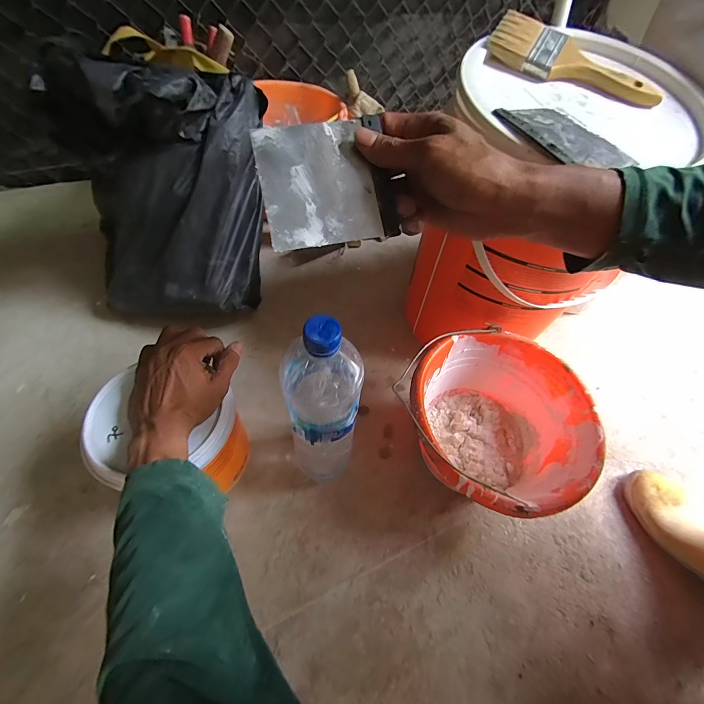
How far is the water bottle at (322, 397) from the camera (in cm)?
40.6
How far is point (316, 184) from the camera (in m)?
0.275
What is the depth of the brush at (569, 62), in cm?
41.1
